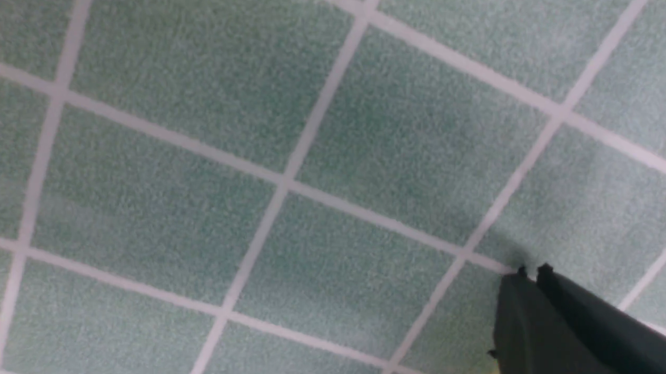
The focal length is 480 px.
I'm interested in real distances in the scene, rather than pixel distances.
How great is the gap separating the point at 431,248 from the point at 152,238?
0.218 ft

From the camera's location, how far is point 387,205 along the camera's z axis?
11.2 cm

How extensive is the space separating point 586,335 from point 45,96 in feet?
0.371

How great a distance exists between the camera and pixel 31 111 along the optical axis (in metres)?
0.098

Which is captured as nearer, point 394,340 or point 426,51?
point 426,51

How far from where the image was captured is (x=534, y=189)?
0.113 metres

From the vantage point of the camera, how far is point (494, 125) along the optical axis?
106 mm

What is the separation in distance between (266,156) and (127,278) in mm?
45

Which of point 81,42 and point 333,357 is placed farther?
point 333,357

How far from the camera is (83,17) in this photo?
0.302 ft

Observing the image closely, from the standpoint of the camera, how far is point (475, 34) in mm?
98

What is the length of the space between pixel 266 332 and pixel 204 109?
0.059 metres

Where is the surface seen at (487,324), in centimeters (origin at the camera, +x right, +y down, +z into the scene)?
(4.2, 3.7, 12.7)

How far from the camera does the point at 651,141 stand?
110 mm

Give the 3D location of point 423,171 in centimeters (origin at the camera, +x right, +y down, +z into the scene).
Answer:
(2.1, -0.4, 10.9)

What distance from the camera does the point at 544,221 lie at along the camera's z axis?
116mm

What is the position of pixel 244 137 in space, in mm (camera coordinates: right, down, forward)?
(-19, -11, 103)

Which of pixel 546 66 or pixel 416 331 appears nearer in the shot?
pixel 546 66

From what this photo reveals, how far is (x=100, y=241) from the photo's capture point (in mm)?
110

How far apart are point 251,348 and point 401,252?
47mm

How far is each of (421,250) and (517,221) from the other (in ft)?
0.080
